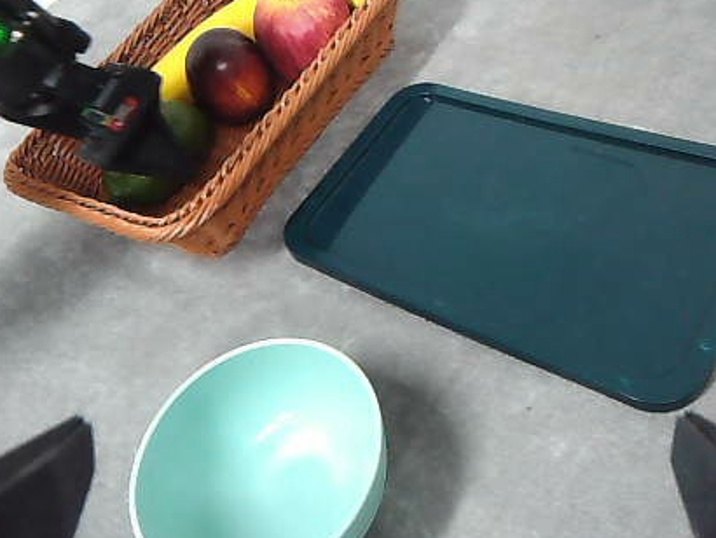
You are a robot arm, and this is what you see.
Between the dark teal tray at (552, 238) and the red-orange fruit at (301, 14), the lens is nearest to the dark teal tray.
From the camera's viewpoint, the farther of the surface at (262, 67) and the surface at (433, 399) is the surface at (262, 67).
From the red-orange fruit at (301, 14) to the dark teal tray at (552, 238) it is twenty-three centimetres.
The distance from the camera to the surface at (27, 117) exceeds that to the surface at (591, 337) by six centimetres.
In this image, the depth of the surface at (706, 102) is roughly forty-six centimetres.
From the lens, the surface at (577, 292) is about forty-one centimetres away.
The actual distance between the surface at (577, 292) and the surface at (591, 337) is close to three centimetres.
